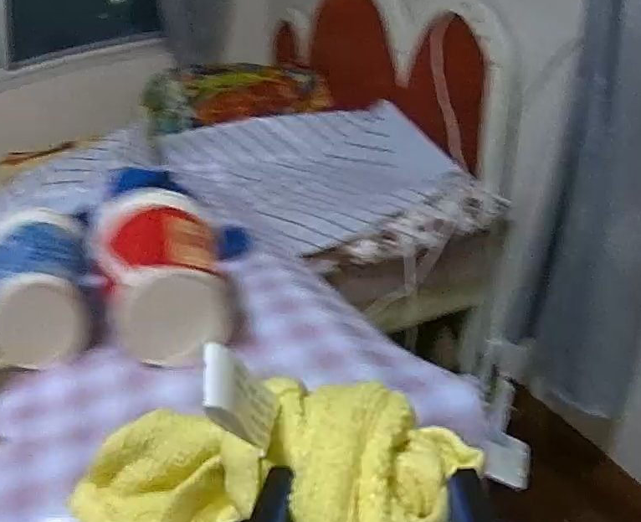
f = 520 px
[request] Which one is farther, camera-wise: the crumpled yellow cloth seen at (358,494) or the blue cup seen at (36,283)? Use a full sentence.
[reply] In terms of distance to the camera, between the crumpled yellow cloth seen at (358,494) and the blue cup seen at (36,283) the larger belongs to the blue cup.
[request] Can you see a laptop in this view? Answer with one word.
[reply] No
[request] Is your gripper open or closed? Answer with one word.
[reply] Open
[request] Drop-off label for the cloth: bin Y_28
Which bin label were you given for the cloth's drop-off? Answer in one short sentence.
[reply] The cloth should go to bin Y_28.
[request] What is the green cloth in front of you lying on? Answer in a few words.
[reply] The cloth is yellow, on a checkered cover.
